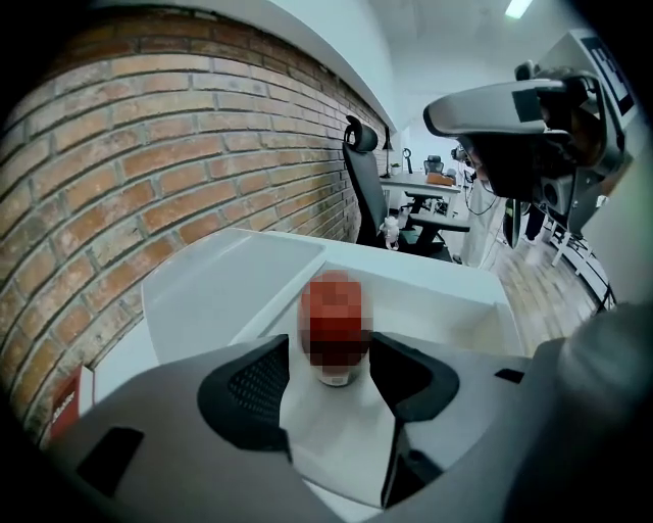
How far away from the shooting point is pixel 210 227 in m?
0.312

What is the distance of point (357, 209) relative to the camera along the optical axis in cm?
116.6

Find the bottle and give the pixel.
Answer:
(333, 333)

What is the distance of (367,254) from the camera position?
0.307m

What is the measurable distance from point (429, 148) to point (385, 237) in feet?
14.186

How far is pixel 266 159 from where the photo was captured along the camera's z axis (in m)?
0.400

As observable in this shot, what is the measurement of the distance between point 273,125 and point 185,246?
43.5 cm

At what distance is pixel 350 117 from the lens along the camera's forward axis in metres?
0.528

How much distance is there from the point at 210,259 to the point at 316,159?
24.08 inches

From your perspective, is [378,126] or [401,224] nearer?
[378,126]

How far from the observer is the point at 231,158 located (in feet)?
1.007

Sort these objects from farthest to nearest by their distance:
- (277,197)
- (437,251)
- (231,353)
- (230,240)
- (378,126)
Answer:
1. (378,126)
2. (437,251)
3. (277,197)
4. (230,240)
5. (231,353)

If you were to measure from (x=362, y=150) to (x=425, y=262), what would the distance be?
2.141 feet

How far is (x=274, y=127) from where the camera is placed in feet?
1.253

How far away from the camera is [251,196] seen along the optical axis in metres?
0.392

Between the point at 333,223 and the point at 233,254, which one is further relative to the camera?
the point at 333,223

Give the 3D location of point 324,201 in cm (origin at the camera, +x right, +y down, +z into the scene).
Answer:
(-1.2, -29.4, 73.7)

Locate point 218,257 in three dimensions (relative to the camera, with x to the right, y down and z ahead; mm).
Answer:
(-158, -4, 198)
